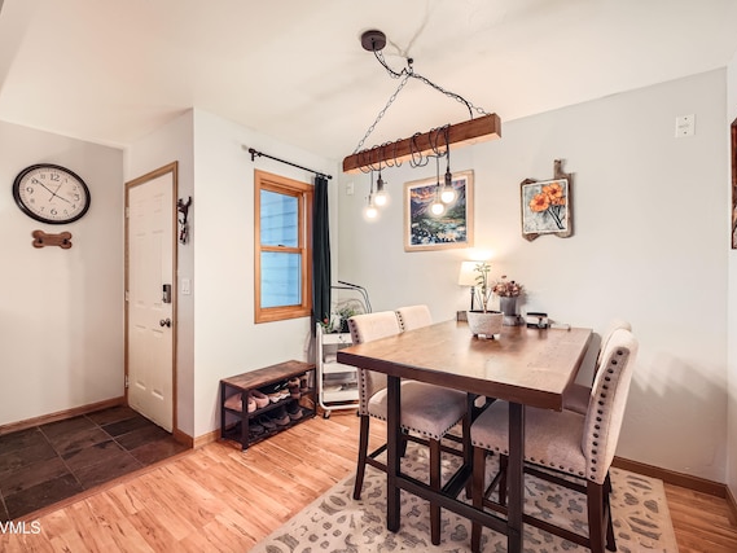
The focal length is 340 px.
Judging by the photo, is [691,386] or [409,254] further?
[409,254]

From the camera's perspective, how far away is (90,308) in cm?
322

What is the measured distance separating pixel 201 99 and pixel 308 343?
2.36m

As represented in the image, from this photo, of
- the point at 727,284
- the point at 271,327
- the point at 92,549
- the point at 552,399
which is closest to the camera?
the point at 552,399

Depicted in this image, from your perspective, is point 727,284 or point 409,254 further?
point 409,254

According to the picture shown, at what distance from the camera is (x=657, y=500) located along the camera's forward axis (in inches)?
80.1

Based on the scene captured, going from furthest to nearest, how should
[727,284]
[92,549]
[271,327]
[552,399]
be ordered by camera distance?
[271,327]
[727,284]
[92,549]
[552,399]

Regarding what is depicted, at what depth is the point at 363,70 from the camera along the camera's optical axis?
2.07 m

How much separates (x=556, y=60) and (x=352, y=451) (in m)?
2.88

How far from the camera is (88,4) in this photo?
1533mm

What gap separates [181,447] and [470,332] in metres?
2.35

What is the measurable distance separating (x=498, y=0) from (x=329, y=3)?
76 cm

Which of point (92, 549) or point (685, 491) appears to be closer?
point (92, 549)

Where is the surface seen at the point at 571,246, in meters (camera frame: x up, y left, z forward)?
(0.22, -1.49, 2.55)

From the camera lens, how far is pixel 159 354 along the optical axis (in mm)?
2929

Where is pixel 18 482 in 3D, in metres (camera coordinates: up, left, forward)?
(-1.31, 2.23, 2.13)

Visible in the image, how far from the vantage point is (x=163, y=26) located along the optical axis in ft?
5.55

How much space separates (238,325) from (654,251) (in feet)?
10.1

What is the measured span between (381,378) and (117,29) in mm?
2391

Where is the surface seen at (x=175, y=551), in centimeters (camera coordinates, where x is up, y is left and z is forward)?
(-133, 93, 163)

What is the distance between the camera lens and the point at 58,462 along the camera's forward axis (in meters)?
2.35

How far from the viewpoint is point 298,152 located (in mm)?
3415

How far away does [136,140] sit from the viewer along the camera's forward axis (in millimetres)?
3218
